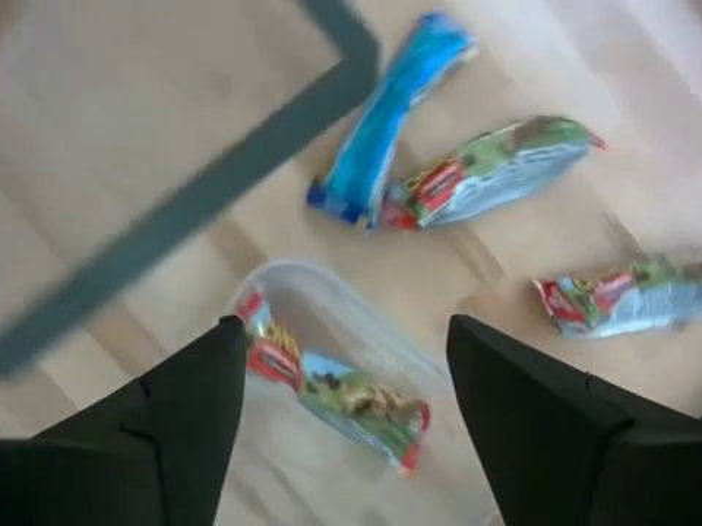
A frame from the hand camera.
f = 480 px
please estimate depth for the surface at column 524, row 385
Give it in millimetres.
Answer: 79mm.
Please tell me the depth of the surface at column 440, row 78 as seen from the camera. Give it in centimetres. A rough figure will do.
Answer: 26cm.
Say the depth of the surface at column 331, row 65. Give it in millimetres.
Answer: 268mm.
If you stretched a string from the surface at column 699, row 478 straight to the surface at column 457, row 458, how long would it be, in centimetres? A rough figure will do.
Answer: 25cm.
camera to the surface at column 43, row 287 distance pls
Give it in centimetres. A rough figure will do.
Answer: 24cm.
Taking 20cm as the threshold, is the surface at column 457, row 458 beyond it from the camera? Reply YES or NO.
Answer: YES.
